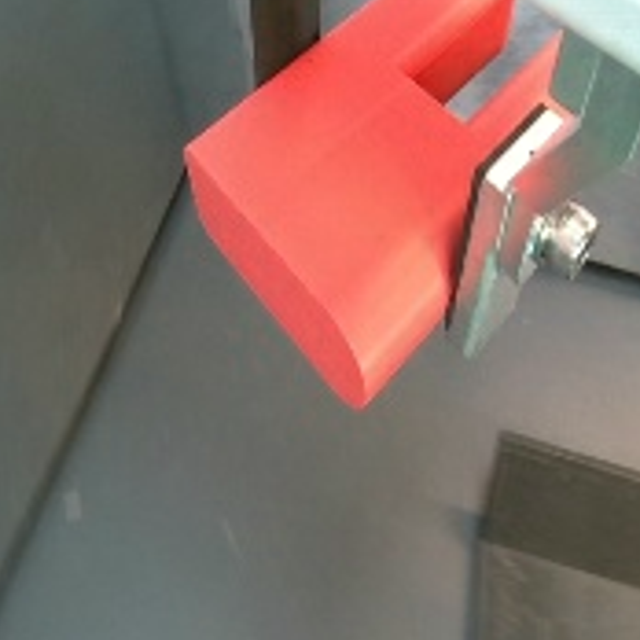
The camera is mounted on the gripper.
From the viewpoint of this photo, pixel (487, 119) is 15 cm away.
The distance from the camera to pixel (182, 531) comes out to 27 cm.
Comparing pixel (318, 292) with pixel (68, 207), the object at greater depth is pixel (68, 207).
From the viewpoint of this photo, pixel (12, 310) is 27 cm away.
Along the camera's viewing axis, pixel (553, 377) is 32 cm out.
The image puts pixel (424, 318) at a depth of 14 cm.
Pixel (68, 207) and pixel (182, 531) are 14 cm apart.
